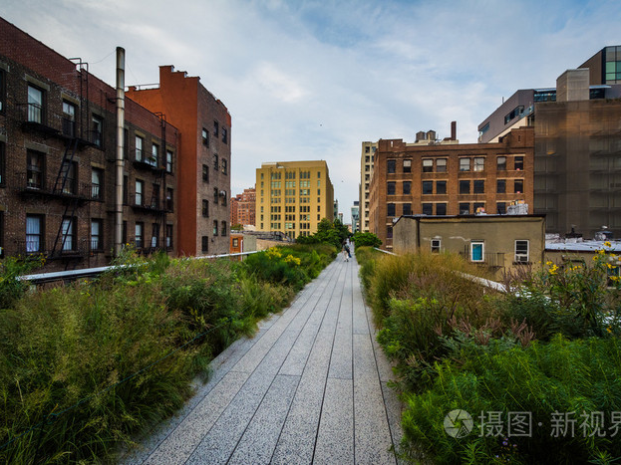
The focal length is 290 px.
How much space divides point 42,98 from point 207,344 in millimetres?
16759

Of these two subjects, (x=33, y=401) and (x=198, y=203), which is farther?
(x=198, y=203)

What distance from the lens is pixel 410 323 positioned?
2949 millimetres

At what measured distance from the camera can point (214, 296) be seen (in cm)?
419

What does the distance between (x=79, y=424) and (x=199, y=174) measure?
24756mm

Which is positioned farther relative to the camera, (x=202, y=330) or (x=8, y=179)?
(x=8, y=179)

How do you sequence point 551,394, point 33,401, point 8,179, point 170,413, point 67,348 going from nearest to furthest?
point 551,394, point 33,401, point 67,348, point 170,413, point 8,179

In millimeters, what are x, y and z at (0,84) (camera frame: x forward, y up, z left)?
(12075, 6032, 12579)

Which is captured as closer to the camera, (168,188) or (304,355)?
(304,355)

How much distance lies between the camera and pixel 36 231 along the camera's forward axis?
13.6m

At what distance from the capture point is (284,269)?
327 inches

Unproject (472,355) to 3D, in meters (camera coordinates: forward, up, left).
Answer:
(2.13, -0.91, -1.20)

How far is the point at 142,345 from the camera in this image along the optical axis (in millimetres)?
2461

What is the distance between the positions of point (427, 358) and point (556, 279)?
1.40 m

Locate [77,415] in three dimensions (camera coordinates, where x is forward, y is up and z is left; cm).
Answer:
(195, -121, 153)

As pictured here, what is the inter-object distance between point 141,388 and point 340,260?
21.8m

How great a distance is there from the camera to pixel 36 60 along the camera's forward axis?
43.8 feet

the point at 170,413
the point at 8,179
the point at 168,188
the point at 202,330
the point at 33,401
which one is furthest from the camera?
the point at 168,188

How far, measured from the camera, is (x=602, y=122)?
36002mm

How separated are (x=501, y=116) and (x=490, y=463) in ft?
221

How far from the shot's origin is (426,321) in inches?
112

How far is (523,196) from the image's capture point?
1412 inches

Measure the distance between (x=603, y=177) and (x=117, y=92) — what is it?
5196cm
